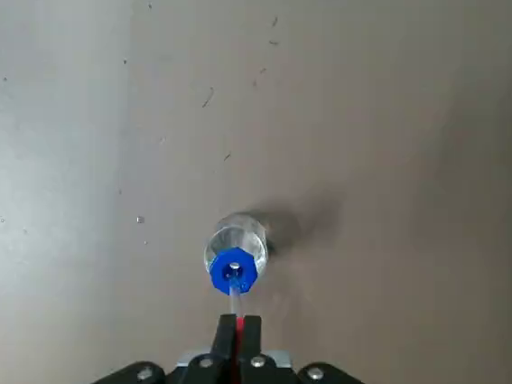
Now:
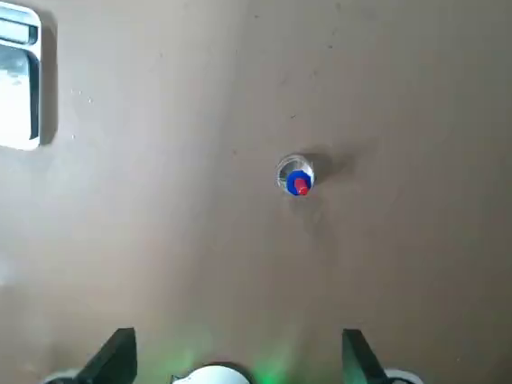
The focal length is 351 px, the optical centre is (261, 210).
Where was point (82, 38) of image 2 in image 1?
out of view
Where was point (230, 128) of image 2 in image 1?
[128, 185]
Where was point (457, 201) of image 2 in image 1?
[498, 261]
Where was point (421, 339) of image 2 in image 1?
out of view
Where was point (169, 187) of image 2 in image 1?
[41, 286]
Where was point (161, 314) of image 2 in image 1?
out of view
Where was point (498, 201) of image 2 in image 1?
out of view
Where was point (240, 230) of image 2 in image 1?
[165, 343]
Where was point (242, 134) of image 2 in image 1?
[148, 191]
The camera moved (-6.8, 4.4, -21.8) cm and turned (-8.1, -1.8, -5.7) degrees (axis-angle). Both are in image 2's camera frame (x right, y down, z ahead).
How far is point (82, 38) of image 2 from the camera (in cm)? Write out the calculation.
In image 1: out of view, so can't triangulate
Estimated depth ≈ 52.9 cm
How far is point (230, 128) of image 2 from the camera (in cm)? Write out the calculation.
In image 1: (128, 185)
Lens distortion: small
Corrected for the turn = (128, 185) rotated by (8.1, 1.8, 5.7) degrees = (143, 122)
Shift in x = 143 - 230 = -87 px
Pixels from centre = 143 - 261 = -118 px
Depth = (focal length · move right - pixels from centre · move ahead) / shift = (351 · (-6.8) - (-118) · (-21.8)) / (-87) = (-2386.8 - 2572.4) / (-87) = -4959.2 / (-87) = 57.0 cm
